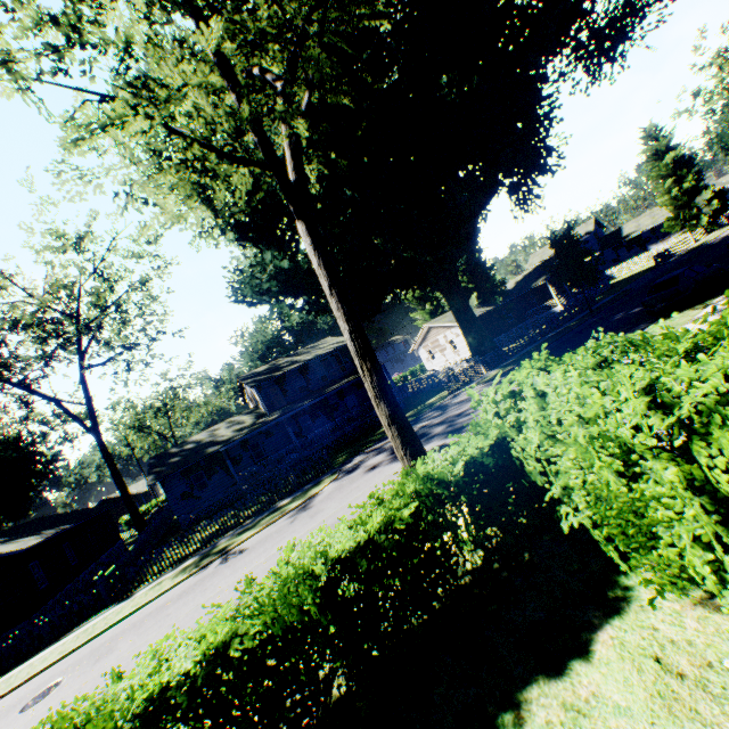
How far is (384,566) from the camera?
5.29 m

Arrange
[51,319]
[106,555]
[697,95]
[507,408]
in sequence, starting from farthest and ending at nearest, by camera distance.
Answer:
[697,95] → [106,555] → [51,319] → [507,408]

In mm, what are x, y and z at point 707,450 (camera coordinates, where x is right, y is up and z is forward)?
(2972, -744, 3154)

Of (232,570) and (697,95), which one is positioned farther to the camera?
(697,95)

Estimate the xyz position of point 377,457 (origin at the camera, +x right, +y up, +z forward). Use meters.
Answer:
(0.70, -4.99, 19.59)

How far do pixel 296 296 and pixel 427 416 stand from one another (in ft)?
40.0

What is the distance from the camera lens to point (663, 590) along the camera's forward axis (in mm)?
4336

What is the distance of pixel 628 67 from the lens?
2330 cm

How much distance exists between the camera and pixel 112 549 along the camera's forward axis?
110 ft

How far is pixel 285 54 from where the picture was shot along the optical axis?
14.5 metres

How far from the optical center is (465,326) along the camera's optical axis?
30.4 m

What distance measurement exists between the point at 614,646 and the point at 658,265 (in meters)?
48.3

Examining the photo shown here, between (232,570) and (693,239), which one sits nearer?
(232,570)

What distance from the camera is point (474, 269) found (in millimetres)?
46688

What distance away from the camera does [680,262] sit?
34.0m

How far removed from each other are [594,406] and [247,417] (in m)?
34.5

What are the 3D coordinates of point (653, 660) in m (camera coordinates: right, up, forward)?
(3.10, -3.17, 3.91)

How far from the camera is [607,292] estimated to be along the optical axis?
41.3 m

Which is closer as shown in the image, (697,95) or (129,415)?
(697,95)

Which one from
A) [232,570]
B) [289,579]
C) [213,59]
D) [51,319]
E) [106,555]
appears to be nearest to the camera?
[289,579]

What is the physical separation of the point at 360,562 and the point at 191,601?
1121 cm

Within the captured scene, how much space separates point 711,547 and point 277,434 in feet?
105

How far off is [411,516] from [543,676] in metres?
2.34
